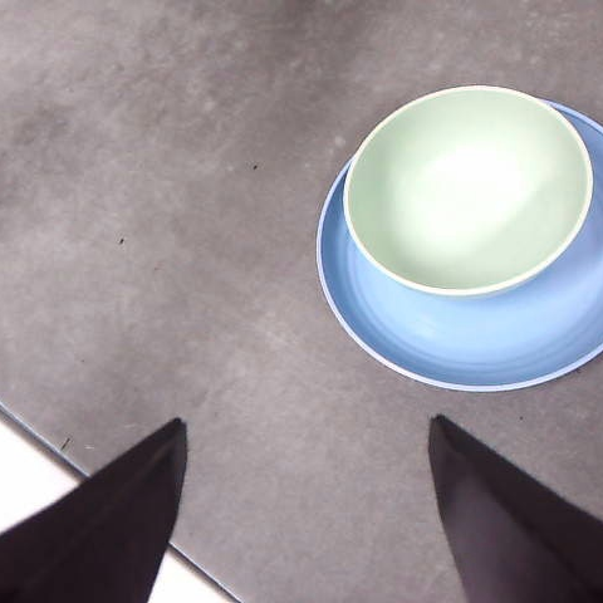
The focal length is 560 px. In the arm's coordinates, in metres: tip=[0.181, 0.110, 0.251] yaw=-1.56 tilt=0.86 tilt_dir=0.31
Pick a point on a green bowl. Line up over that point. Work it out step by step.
Green bowl: pixel (469, 189)
Going straight down, the gripper lands at: (430, 517)
Error right in the picture ≈ 0.044 m
Error up in the picture ≈ 0.210 m
Picture right, in the arm's axes = (cos(yaw), sin(yaw)) = (cos(-1.56), sin(-1.56)) = (0.011, -1.000)
Picture up, in the arm's axes = (-sin(yaw), cos(yaw)) = (1.000, 0.011)
Move = error right × picture right + error up × picture up = 0.044 × (0.011, -1.000) + 0.210 × (1.000, 0.011) = (0.210, -0.042) m
New position = tip + move = (0.181, 0.110) + (0.210, -0.042) = (0.391, 0.068) m
Length of the move = √(0.210² + (-0.042)²) = 0.214 m
Already lined up (within 0.02 m)? 0.214 ≥ 0.02, so no
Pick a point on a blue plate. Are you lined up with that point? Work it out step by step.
Blue plate: pixel (489, 333)
Going straight down, the gripper lands at: (430, 517)
Error right in the picture ≈ 0.045 m
Error up in the picture ≈ 0.105 m
Picture right, in the arm's axes = (cos(yaw), sin(yaw)) = (cos(-1.56), sin(-1.56)) = (0.011, -1.000)
Picture up, in the arm's axes = (-sin(yaw), cos(yaw)) = (1.000, 0.011)
Move = error right × picture right + error up × picture up = 0.045 × (0.011, -1.000) + 0.105 × (1.000, 0.011) = (0.105, -0.044) m
New position = tip + move = (0.181, 0.110) + (0.105, -0.044) = (0.286, 0.066) m
Length of the move = √(0.105² + (-0.044)²) = 0.114 m
Lined up (within 0.02 m)? 0.114 ≥ 0.02, so no
